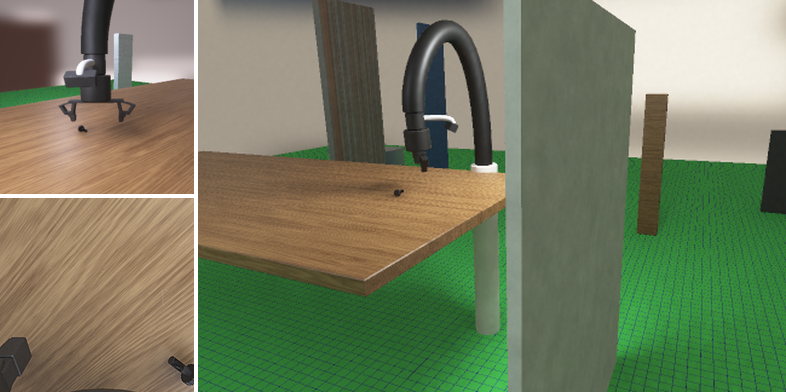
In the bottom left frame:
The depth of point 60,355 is 222 mm.
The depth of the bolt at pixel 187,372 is 187 mm.
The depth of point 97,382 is 231 mm.
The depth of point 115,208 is 150 mm.
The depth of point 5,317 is 213 mm.
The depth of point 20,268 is 187 mm.
